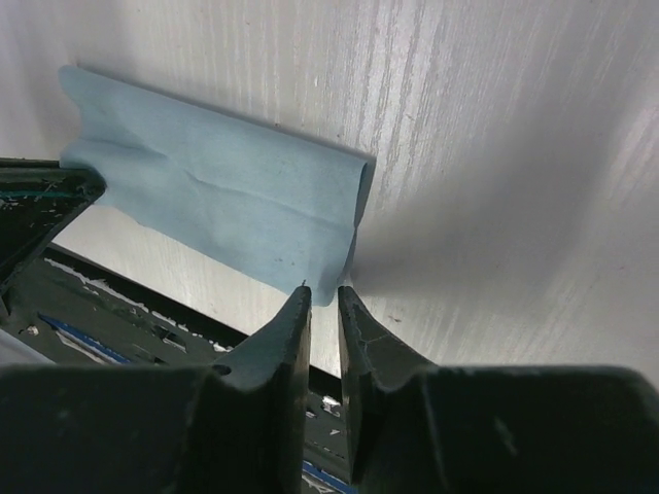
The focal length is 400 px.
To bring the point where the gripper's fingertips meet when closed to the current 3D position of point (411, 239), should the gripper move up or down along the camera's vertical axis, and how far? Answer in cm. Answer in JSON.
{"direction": "up", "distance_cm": 2.0}

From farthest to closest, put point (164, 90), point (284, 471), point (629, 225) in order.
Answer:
point (164, 90)
point (629, 225)
point (284, 471)

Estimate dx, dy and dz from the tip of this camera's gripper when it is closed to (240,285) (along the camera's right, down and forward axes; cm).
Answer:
(-3.9, 0.0, 3.4)

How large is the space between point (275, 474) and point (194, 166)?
124 mm

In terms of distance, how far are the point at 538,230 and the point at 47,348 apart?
359mm

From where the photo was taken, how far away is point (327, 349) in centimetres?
17.5

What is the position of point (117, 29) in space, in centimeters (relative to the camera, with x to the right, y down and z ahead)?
(-8.0, -8.3, 15.0)

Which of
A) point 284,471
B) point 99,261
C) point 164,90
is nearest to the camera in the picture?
point 284,471

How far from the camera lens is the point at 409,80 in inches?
4.31

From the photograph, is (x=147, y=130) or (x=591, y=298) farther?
(x=147, y=130)

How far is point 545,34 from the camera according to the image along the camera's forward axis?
91mm

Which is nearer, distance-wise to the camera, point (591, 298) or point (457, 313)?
point (591, 298)

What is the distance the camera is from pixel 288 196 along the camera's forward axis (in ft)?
0.479

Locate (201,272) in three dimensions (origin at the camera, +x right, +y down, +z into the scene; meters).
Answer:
(-0.062, 0.012, 0.193)

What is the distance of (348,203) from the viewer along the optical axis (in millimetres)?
135

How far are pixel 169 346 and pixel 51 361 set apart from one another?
181mm

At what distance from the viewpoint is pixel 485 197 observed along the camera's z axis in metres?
0.114

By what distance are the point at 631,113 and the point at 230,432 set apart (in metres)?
0.105

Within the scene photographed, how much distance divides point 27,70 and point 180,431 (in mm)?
225

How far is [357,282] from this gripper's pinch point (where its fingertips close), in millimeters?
13

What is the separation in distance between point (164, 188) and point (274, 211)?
59 millimetres

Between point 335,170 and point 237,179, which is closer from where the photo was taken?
point 335,170

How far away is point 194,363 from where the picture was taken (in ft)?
0.758

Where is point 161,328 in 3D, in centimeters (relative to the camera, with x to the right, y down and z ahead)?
(-9.8, 4.7, 23.2)

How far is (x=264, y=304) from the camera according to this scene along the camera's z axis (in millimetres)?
182

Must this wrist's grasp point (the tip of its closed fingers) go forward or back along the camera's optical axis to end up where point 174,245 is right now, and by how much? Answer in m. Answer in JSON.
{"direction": "forward", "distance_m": 0.044}

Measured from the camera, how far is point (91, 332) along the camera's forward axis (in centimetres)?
27.5
